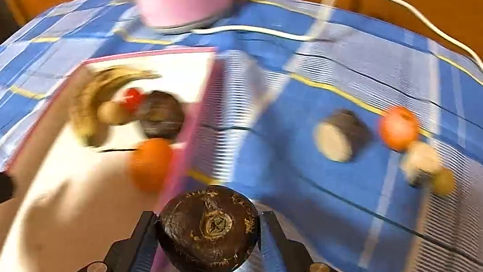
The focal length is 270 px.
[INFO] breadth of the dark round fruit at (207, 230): 0.042 m.
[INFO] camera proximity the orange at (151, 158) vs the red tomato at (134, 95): The orange.
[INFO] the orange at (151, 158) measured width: 0.028 m.
